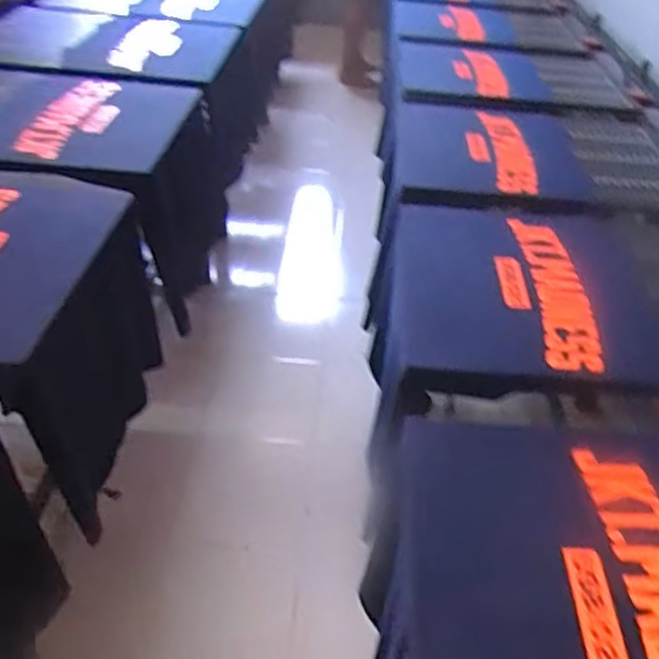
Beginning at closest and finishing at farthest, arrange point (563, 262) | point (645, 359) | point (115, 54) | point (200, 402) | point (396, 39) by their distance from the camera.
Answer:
1. point (645, 359)
2. point (563, 262)
3. point (115, 54)
4. point (200, 402)
5. point (396, 39)

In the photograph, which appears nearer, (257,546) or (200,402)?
(257,546)

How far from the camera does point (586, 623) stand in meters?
0.598

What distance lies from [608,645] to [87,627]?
109.7 centimetres

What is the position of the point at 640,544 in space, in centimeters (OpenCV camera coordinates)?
(30.6, 20.9, 65.1)

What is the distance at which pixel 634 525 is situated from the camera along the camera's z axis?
0.668 meters

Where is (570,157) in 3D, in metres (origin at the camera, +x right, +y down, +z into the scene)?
(0.479, -0.342, 1.245)

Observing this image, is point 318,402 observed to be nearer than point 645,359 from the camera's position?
No

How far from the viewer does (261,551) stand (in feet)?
4.977

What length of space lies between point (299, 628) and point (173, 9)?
1.762 m

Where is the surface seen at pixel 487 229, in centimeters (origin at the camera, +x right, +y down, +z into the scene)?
(25.6, -16.2, 103.4)

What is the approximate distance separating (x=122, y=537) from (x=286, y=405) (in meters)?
0.551

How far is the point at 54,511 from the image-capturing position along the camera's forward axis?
1418 millimetres

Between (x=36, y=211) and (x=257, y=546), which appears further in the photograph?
(x=257, y=546)

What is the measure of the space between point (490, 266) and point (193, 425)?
1.076 metres

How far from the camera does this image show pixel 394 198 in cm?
119.6

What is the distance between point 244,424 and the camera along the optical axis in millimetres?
1815

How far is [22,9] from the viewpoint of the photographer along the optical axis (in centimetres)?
165.3

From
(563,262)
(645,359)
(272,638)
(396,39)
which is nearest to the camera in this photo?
(645,359)

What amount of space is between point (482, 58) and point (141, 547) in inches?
53.13

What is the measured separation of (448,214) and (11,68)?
97.4 cm

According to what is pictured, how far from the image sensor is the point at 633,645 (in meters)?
0.586

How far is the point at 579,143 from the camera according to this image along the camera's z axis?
1.343m
